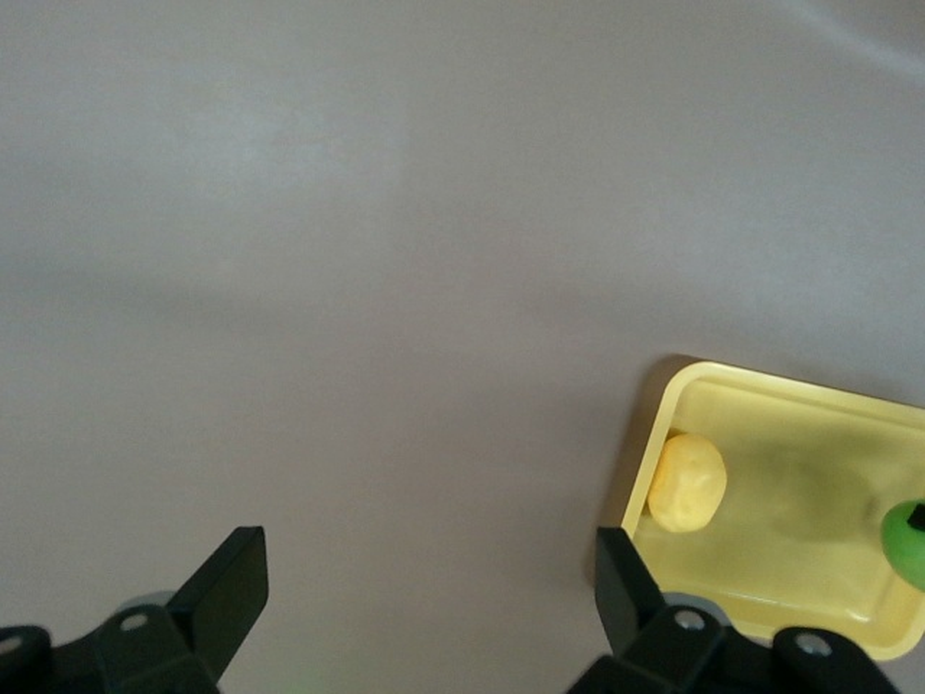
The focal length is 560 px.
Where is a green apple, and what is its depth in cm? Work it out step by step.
Pixel: (904, 524)
Endpoints: (903, 503), (903, 577)
Size in the image = 577 - 503 = 74 px
Actual size ≈ 6.1 cm
Distance from the camera = focal length × actual size / size in the image = 560 × 6.1 / 74 = 46.2 cm
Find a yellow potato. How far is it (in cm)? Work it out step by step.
Pixel: (688, 483)
Endpoints: (673, 531), (704, 439)
Size in the image = √((704 - 673)² + (531 - 439)²) = 97 px
Actual size ≈ 8.8 cm
Distance from the camera = focal length × actual size / size in the image = 560 × 8.8 / 97 = 50.8 cm
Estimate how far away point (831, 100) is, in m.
0.457
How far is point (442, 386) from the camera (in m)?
0.521
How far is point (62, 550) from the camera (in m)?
0.570
